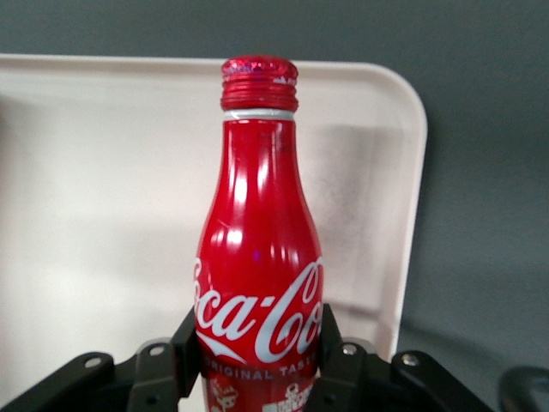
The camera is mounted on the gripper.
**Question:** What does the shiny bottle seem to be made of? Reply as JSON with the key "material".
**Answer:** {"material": "metal, probably aluminium"}

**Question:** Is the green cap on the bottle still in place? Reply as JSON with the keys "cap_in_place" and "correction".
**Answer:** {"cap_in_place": true, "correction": "The cap is red, not green."}

**Question:** Depth estimate for the bottle at (257, 257), please. Use a full sentence.
**Answer:** In camera coordinates, the bottle at (257, 257) has a depth of 4.2 inches.

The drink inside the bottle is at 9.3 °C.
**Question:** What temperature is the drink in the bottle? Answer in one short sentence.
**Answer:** The drink is at 9.3 °C.

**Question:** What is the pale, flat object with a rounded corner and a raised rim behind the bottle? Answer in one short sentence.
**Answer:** It is a tray.

**Question:** Which object lies further away from the lens, the tray at (103, 215) or the point at (531, 269)? Use a full sentence.
**Answer:** Between the tray at (103, 215) and the point at (531, 269), the one lying at greater depth is the tray at (103, 215).

**Question:** The point at (308, 176) farther than the point at (227, 218) by? Use a full sentence.
**Answer:** The point at (308, 176) sits deeper in the scene than the point at (227, 218), by 3.2 inches.

**Question:** Does the point at (111, 27) appear closer to the camera than the point at (316, 303) in this picture? True or false?
**Answer:** False

